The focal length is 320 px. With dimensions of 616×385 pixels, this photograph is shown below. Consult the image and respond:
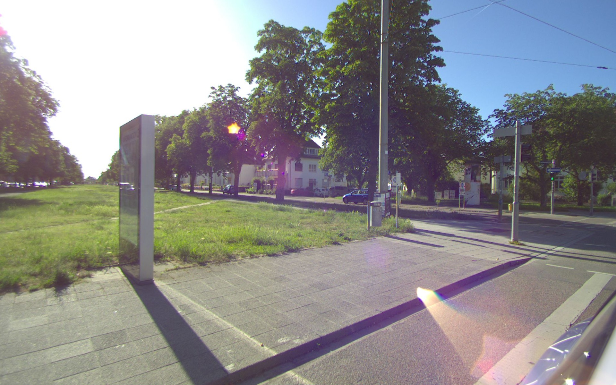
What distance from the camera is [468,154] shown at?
34.0 m

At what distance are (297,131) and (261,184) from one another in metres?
34.7

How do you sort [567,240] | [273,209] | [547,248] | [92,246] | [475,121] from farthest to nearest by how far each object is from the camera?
[475,121]
[273,209]
[567,240]
[547,248]
[92,246]

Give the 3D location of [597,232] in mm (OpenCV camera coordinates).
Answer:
(10941, 1553, 11884)

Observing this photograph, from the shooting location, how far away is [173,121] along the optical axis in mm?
51635

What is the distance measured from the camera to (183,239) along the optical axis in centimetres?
718

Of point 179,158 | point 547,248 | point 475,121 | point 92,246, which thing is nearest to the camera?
point 92,246

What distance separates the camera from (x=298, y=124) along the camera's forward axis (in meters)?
32.2

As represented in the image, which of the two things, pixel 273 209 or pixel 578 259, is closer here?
pixel 578 259

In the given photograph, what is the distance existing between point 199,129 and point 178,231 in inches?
1462

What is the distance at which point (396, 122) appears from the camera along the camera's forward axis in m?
16.6

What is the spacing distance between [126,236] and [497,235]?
10.8m

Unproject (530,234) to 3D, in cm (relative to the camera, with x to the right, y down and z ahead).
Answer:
(748, 145, 1051)

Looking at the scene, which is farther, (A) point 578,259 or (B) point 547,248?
(B) point 547,248

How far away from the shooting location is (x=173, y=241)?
6736 mm

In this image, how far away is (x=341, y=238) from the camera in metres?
8.51

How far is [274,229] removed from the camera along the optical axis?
921cm

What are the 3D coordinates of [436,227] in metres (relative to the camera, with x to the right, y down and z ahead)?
(4.73, 1.34, 11.36)

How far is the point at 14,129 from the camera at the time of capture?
29.4 metres

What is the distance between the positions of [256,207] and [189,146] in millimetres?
33270

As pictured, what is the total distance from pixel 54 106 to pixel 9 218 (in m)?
29.7

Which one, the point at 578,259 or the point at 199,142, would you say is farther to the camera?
the point at 199,142

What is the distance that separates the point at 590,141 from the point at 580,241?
18.4 m
